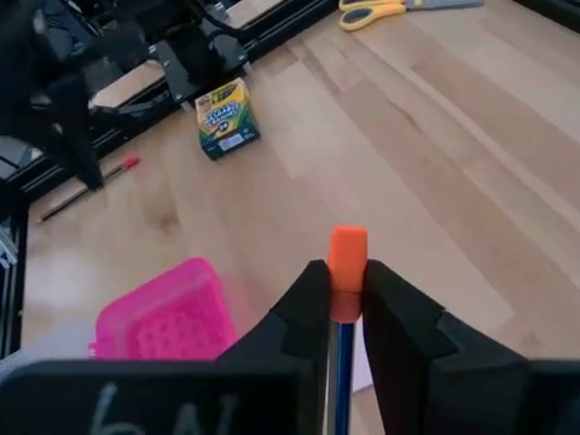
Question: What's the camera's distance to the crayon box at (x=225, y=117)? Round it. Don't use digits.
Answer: Forty-nine centimetres.

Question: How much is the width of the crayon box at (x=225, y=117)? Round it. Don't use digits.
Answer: Eight centimetres.

